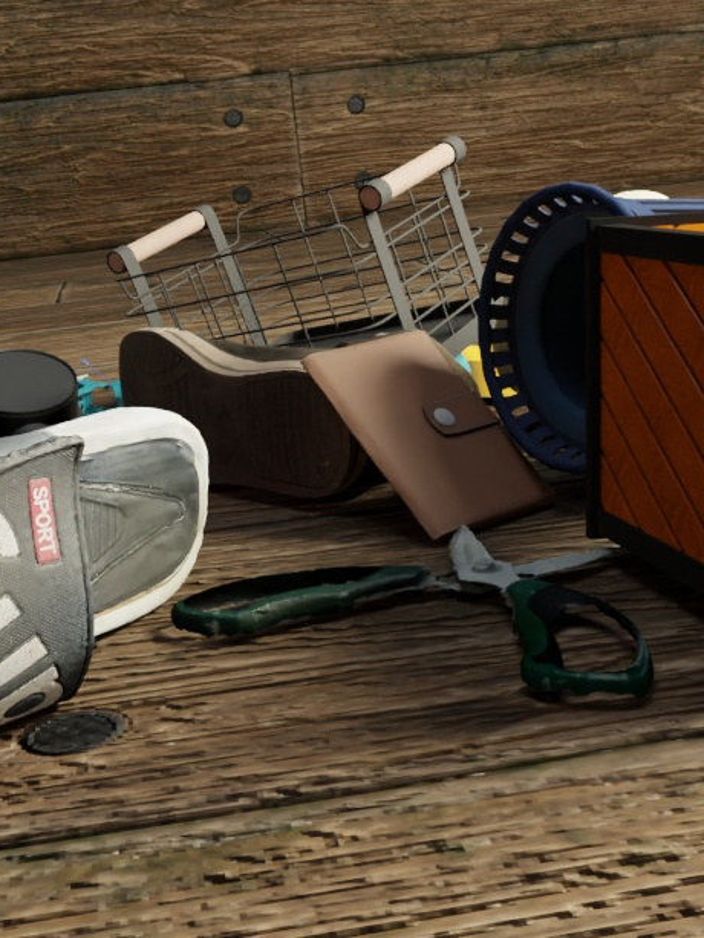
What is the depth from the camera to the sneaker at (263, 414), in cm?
83.5
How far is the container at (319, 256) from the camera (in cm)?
96.2
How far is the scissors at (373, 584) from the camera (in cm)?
56.1
